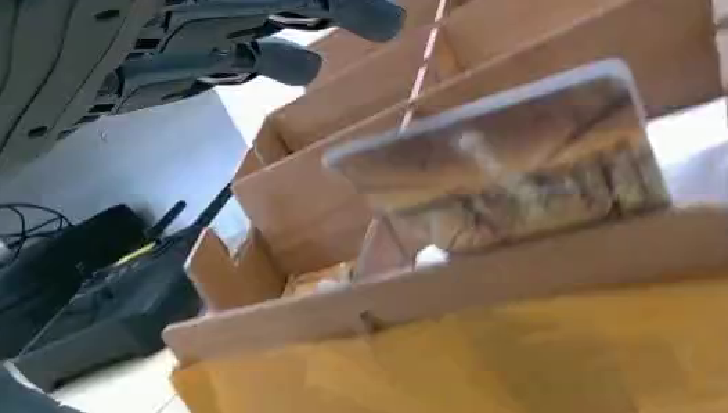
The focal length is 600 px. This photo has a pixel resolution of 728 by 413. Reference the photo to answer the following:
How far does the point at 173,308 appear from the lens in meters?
0.471

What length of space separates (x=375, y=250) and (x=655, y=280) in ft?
0.261

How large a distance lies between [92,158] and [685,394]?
0.824 metres

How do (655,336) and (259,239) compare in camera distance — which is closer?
(655,336)

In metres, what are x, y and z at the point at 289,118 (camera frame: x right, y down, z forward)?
(-0.035, -0.042, 0.294)

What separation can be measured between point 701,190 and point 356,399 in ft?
0.372

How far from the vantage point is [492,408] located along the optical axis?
0.160 metres

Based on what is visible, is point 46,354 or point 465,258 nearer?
point 465,258

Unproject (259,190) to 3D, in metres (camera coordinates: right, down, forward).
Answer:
(-0.045, -0.007, 0.261)

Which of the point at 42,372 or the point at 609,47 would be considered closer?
the point at 609,47

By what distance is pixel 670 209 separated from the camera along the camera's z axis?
4.56 inches

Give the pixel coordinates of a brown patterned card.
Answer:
[504, 161]

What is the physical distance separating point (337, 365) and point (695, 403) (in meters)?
0.097

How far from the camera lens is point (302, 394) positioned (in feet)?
0.644

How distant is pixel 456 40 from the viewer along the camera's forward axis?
245 millimetres

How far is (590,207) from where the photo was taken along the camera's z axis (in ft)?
0.401

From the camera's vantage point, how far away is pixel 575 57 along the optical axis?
18.6 centimetres

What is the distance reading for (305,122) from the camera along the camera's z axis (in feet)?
0.956
